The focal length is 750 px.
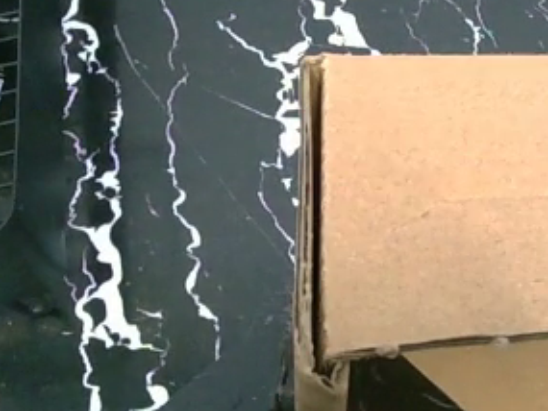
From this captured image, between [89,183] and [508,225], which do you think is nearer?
[508,225]

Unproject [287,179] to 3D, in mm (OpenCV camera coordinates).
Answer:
(6, -12, 339)

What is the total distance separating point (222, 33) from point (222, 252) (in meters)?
0.128

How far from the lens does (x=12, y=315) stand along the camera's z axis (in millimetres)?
323

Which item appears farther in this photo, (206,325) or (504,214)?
(206,325)

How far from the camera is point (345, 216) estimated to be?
0.292 feet

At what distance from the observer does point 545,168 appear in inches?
3.67

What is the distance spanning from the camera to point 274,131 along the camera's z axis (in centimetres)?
35.4

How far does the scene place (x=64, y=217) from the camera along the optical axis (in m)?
0.332

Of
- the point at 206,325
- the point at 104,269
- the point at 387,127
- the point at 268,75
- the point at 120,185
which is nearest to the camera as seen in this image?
the point at 387,127

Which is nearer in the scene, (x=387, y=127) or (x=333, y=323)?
(x=333, y=323)

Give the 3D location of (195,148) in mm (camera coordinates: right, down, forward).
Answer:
(-36, -26, 355)

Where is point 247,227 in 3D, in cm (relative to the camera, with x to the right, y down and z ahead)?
(-1.1, 1.0, 32.9)

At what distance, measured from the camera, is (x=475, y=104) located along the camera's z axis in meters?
0.102

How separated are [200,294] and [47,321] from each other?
0.065 meters

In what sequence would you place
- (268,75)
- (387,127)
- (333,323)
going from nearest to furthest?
1. (333,323)
2. (387,127)
3. (268,75)

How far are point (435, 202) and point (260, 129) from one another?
0.885 ft

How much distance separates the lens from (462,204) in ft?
0.293

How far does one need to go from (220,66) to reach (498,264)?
12.22 inches

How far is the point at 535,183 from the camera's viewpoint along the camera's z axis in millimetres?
91

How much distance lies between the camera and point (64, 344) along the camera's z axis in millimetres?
312

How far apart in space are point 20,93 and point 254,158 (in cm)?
10.4

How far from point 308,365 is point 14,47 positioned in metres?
0.370
